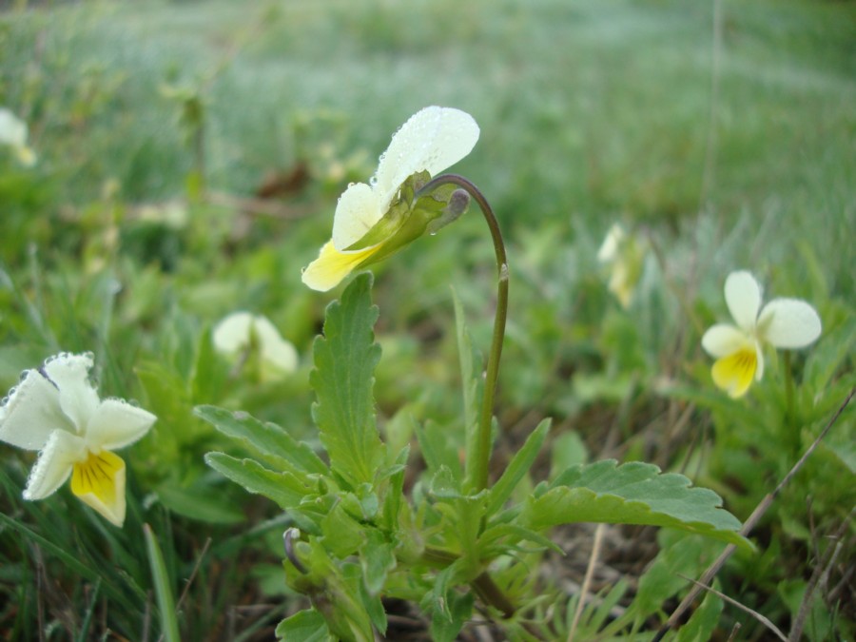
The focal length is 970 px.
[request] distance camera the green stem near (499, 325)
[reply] I'd estimate 85 mm.
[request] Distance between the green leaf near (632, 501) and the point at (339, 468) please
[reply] approx 28 mm
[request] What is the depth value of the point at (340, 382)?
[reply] It's roughly 91 mm from the lens.
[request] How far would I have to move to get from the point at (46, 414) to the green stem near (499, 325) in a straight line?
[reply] Estimated: 43 mm.
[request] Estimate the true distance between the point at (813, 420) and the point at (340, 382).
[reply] Looks like 51 mm.
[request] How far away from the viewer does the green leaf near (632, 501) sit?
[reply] 78 mm or so.
